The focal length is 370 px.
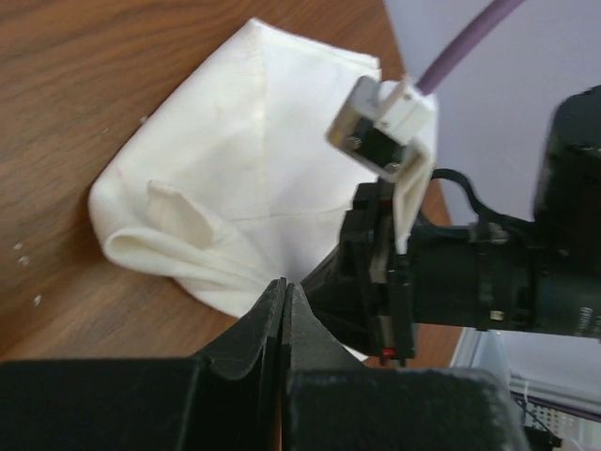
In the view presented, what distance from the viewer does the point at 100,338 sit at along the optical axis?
189 mm

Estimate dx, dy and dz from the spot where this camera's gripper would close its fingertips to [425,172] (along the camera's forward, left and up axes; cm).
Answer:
(0.3, -5.8, 4.8)

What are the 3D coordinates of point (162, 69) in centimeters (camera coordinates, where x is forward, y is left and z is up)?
(21.9, 8.7, 9.6)

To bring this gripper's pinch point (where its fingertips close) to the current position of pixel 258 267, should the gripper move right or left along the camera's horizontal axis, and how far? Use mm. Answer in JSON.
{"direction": "left", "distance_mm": 25}

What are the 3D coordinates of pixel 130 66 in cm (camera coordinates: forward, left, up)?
(20.4, 9.9, 9.1)

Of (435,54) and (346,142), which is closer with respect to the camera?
(346,142)

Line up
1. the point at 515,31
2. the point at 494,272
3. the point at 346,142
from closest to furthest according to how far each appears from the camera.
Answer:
1. the point at 346,142
2. the point at 494,272
3. the point at 515,31

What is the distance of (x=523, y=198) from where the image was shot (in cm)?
53.1

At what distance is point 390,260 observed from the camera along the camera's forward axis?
17.0 cm

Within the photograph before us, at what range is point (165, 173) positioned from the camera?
8.44 inches

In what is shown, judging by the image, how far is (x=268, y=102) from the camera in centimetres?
27.7

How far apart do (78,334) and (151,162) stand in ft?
0.321

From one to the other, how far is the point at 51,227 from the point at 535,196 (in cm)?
22.6

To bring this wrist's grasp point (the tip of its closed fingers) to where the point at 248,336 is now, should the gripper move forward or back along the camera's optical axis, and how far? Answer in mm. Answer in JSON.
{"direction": "back", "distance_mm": 61}

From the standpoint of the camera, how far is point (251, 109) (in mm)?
261

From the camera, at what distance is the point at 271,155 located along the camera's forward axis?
0.914 feet

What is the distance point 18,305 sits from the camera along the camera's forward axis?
0.164 meters

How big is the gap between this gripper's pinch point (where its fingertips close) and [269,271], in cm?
12.0

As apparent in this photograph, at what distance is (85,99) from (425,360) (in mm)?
467

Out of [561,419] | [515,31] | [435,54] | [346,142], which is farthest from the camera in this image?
[561,419]

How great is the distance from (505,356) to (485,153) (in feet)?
1.486

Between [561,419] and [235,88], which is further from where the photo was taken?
[561,419]

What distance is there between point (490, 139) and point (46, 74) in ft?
1.665

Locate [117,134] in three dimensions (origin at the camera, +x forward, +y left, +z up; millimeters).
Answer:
(198, 103, 51)

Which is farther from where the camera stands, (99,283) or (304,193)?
(304,193)

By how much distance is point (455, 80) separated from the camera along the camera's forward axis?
0.484 m

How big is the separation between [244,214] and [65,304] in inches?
4.72
